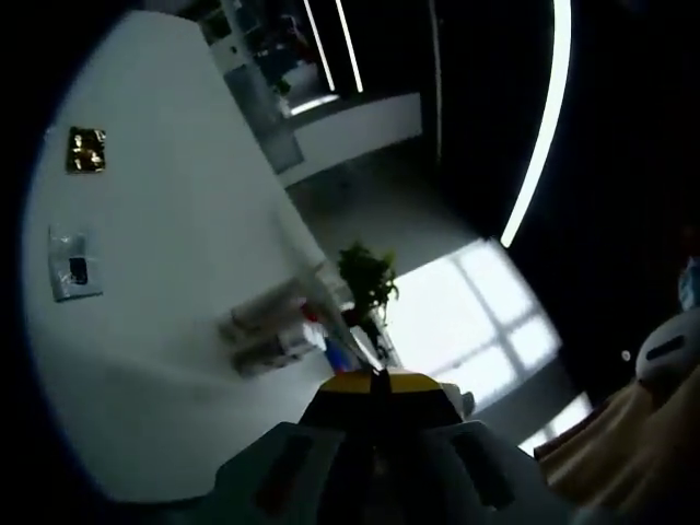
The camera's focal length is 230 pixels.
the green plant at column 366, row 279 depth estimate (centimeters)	105
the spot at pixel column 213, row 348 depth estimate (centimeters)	23
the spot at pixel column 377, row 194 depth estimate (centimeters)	312
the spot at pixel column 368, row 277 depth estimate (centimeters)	106
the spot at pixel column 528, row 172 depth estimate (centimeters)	154
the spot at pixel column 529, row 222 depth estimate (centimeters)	221
